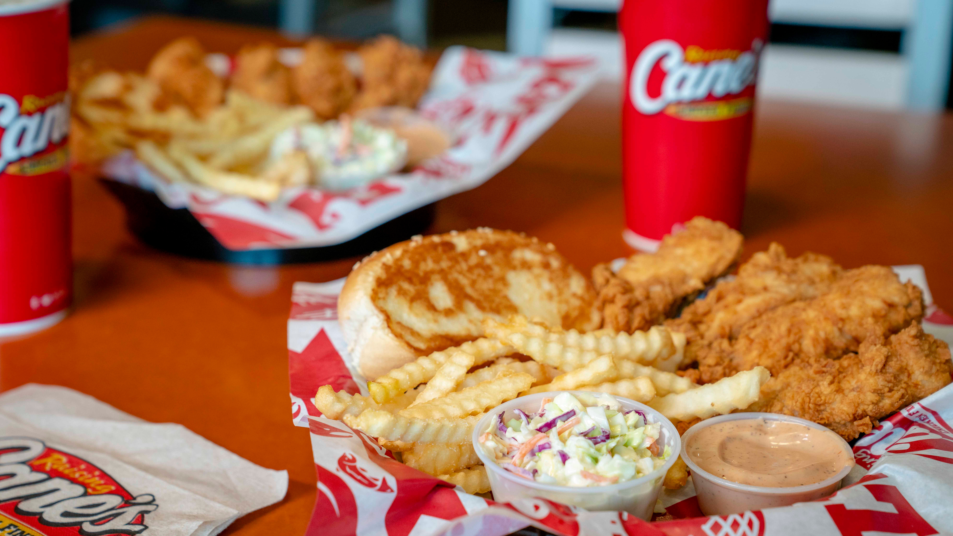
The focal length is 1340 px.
**What's the depth of the pile of french fries at (494, 377) in this frame in centimeters? Roughly is fine.**
50

**How much larger is the depth of the basket of chicken tender at (307, 139) than that of pixel (451, 297) in centimeters? Roughly is fine.**
18

**Which is the more faraway one, the plastic sauce container at (579, 496) or the crinkle-cut french fry at (567, 340)?**
crinkle-cut french fry

**distance camera pixel (708, 314)
Measure in centimeters. Roughly is fine.**
55

**What's the depth to the grilled bread slice in centimeters? Roughly is fine.**
54

